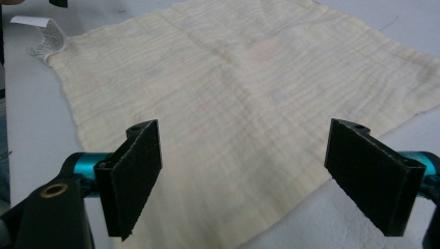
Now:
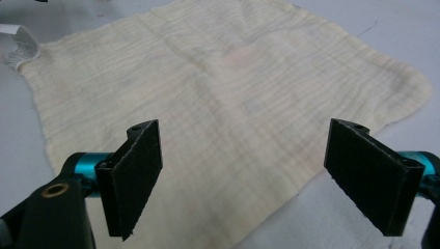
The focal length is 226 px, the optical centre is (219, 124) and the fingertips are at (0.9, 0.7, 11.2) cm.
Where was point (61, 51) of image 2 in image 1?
[86, 44]
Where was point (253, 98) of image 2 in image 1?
[279, 87]
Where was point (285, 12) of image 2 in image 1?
[305, 8]
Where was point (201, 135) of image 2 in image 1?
[231, 121]
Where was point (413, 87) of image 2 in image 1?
out of view
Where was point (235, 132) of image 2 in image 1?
[264, 119]
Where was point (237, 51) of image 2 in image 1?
[259, 44]
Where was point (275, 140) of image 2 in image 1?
[305, 127]
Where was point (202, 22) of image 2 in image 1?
[223, 17]
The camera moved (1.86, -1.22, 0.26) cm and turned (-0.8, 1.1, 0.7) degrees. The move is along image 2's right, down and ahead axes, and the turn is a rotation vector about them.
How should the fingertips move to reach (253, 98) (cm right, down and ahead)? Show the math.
Same point in image 1: (279, 87)
Lens distortion: small
Without the rotation = (279, 87) rotated by (0.8, -1.1, -0.7) degrees = (274, 83)
Shift in x = 274 - 253 = 21 px
Pixels from centre = 274 - 219 = 55 px
Depth = (focal length * move right - pixels from centre * move ahead) / shift = (226 * 1.86 - 55 * 0.26) / 21 = (420.36 - 14.3) / 21 = 406.06 / 21 = 19.3 cm
Right of the camera = (x - centre x) * depth / focal length = (253 - 219) * 19.3 / 226 = 2.9 cm
Down from the camera = (y - centre y) * depth / focal length = (98 - 124) * 19.3 / 226 = -2.2 cm
Offset = (right, down, depth) - fingertips = (2.9, -2.2, 19.3) - (0.9, 0.7, 11.2) = (2.0, -2.9, 8.1) cm
Would closing now pinch that exact spot? no
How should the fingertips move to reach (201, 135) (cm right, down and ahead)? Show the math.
Same point in image 1: (231, 121)
Lens distortion: small
Without the rotation = (231, 121) rotated by (0.8, -1.1, -0.7) degrees = (227, 118)
Shift in x = 227 - 201 = 26 px
Pixels from centre = 227 - 219 = 8 px
Depth = (focal length * move right - pixels from centre * move ahead) / shift = (226 * 1.86 - 8 * 0.26) / 26 = (420.36 - 2.08) / 26 = 418.28 / 26 = 16.1 cm
Right of the camera = (x - centre x) * depth / focal length = (201 - 219) * 16.1 / 226 = -1.3 cm
Down from the camera = (y - centre y) * depth / focal length = (135 - 124) * 16.1 / 226 = 0.8 cm
Offset = (right, down, depth) - fingertips = (-1.3, 0.8, 16.1) - (0.9, 0.7, 11.2) = (-2.2, 0.1, 4.9) cm
Would closing now pinch that exact spot? no
